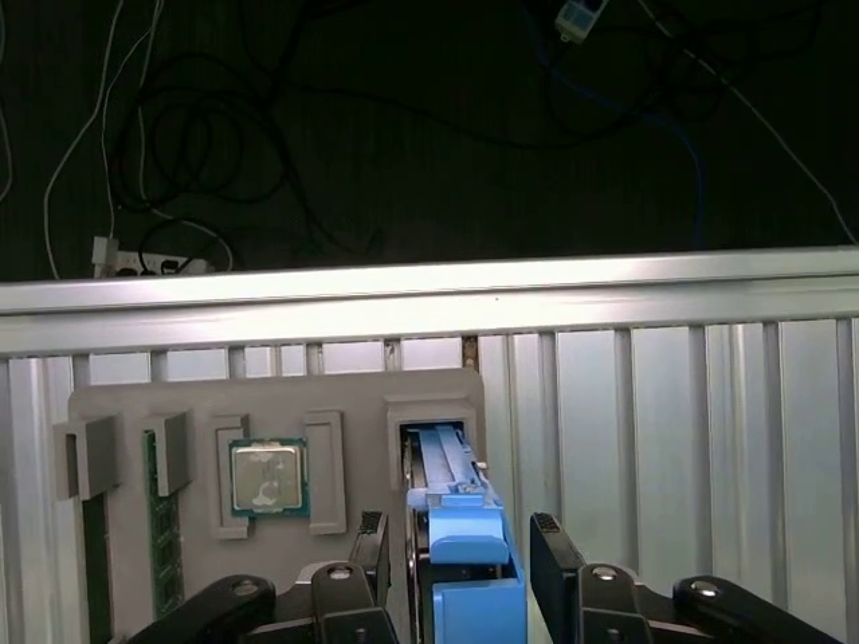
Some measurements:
how wide is the processor chip, more than 56 millimetres?
Options: No | Yes

No

Depth to the processor chip, please.
Options: 547 millimetres | 251 millimetres

251 millimetres

Can you tell me whether the grey holder tray or the disk is closer to the camera?
Options: the grey holder tray | the disk

the disk

How much distance lies between the disk at pixel (443,463) and the grey holder tray at pixel (134,403), point to point?
Options: 107 millimetres | 275 millimetres | 67 millimetres | 171 millimetres

171 millimetres

